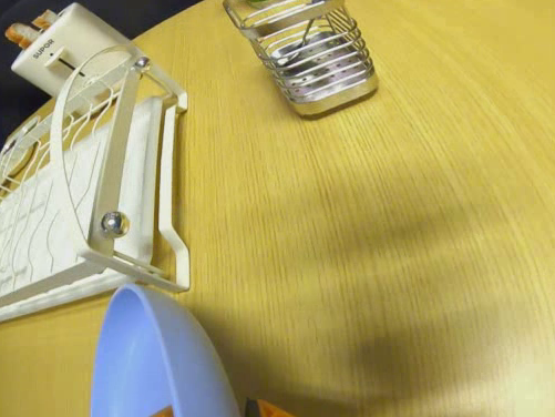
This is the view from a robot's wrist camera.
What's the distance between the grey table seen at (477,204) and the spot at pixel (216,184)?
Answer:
no grey table in view
What distance separates the white boxy appliance from the camera?
Answer:
0.36 m
Please tell me the depth of the wooden table seen at (448,226) as seen from the camera.
Answer:
0.18 m
